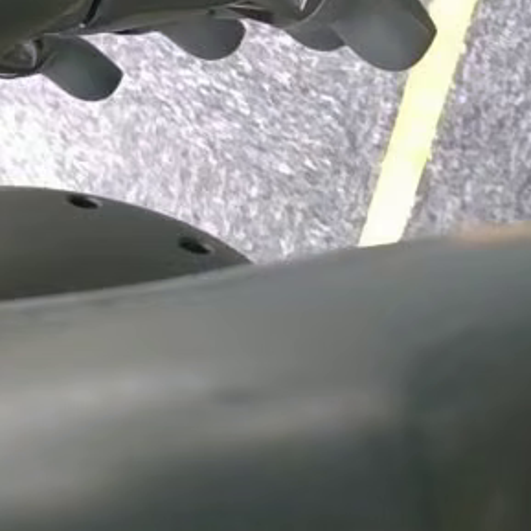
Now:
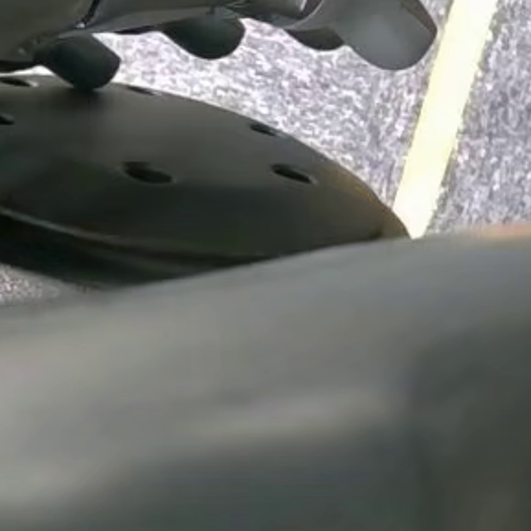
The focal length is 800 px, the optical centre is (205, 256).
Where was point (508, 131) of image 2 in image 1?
[479, 144]
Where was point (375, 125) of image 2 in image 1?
[353, 132]
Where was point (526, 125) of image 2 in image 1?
[497, 139]
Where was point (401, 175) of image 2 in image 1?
[377, 182]
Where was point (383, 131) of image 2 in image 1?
[360, 137]
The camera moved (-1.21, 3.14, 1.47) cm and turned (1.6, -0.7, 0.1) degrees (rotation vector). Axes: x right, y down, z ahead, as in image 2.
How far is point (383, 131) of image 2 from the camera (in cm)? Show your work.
Match in image 1: (360, 137)
Lens distortion: small
With the camera's turn undone = (360, 137) rotated by (-1.6, 0.7, -0.1) degrees = (369, 159)
Disparity in y = 159 - 131 = 28 px
Pixels from centre = 159 - 256 = -97 px
Depth = (focal length * move down - pixels from centre * move ahead) / disparity = (800 * 3.14 - (-97) * 1.47) / 28 = (2512 - (-142.59)) / 28 = 2654.59 / 28 = 94.8 cm
